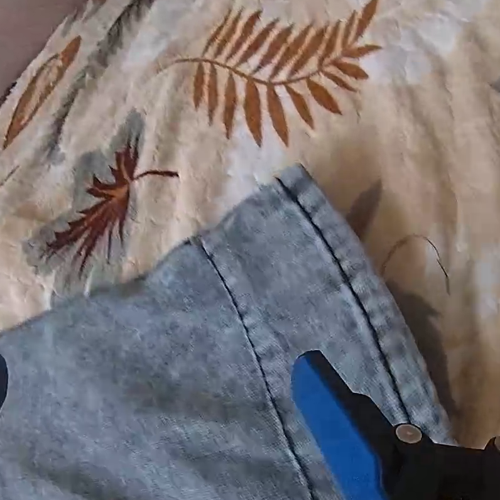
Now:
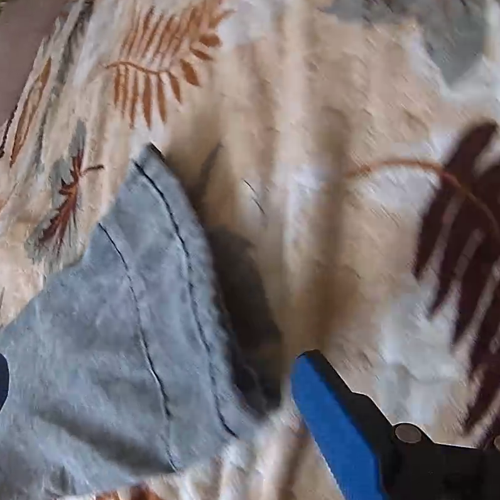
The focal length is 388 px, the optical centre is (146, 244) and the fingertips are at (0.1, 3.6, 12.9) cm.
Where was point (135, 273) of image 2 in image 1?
[258, 322]
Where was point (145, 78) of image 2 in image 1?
[248, 86]
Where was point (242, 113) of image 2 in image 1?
[411, 161]
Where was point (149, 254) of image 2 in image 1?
[287, 301]
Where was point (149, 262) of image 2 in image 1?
[288, 313]
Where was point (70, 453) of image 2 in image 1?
out of view
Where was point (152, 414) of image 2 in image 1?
out of view
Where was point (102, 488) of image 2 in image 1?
out of view
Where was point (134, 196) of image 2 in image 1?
[269, 223]
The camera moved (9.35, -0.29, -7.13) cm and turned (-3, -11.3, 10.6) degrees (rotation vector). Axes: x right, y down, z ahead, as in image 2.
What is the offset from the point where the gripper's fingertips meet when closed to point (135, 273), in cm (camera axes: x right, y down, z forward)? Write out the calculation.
Same point in image 1: (258, 322)
Lens distortion: small
With the camera's turn undone = (258, 322) rotated by (3, 11.3, -10.6) degrees = (357, 276)
Parallax in x = 357 - 135 = 222 px
Pixels from centre = 357 - 146 = 211 px
Depth = (focal length × move right - pixels from centre × move ahead) / parallax = (388 × 9.35 - 211 × (-7.13)) / 222 = (3627.8 - (-1504.43)) / 222 = 5132.23 / 222 = 23.1 cm
Right of the camera = (x - centre x) × depth / focal length = (135 - 146) × 23.1 / 388 = -0.7 cm
Down from the camera = (y - centre y) × depth / focal length = (273 - 244) × 23.1 / 388 = 1.7 cm
From the fingertips = (right, down, depth) - fingertips = (-0.7, 1.7, 23.1) - (0.1, 3.6, 12.9) = (-0.8, -1.9, 10.2) cm
Between the fingers? no
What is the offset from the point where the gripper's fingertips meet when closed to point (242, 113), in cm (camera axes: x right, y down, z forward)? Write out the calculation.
Same point in image 1: (411, 161)
Lens distortion: too large to triangulate
Estimated depth ≈ 19.3 cm
Right of the camera ≈ 5.1 cm
Down from the camera ≈ -6.9 cm
From the fingertips = (right, down, depth) - fingertips = (5.1, -6.9, 19.3) - (0.1, 3.6, 12.9) = (5.0, -10.5, 6.4) cm
Between the fingers? no
